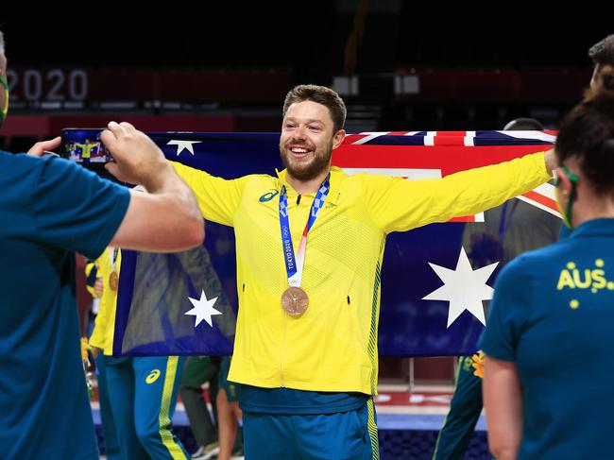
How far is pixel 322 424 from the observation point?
123 inches

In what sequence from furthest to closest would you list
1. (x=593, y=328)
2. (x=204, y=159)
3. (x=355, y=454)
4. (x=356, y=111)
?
1. (x=356, y=111)
2. (x=204, y=159)
3. (x=355, y=454)
4. (x=593, y=328)

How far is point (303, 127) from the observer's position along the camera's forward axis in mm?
3422

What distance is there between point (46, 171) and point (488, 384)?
102 cm

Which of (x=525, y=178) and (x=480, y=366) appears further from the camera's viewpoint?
(x=480, y=366)

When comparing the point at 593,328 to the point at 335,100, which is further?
the point at 335,100

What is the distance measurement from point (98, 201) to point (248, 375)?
155 cm

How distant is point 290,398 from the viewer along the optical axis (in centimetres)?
317

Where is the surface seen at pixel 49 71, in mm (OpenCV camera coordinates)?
(-4357, -2686, 15086)

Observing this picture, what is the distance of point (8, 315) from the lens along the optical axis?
185 cm

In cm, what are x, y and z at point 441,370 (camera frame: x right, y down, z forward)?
(130, 136, 860)

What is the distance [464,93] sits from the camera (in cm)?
1488

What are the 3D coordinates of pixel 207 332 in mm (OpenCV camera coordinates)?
(-461, 472, 4125)

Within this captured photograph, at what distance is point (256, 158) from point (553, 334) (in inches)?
99.9

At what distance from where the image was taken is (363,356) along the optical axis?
3242 millimetres

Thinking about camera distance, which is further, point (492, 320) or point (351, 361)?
point (351, 361)

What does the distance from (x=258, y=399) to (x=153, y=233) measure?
4.99 feet

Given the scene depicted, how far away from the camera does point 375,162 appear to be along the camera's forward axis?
4172 mm

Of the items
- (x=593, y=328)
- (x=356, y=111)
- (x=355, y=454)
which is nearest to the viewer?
(x=593, y=328)

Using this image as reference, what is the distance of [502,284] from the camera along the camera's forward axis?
1.83 meters

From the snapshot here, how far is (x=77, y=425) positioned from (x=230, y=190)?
172 centimetres

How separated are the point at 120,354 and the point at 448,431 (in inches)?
68.6

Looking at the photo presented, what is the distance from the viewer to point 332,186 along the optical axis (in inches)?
133
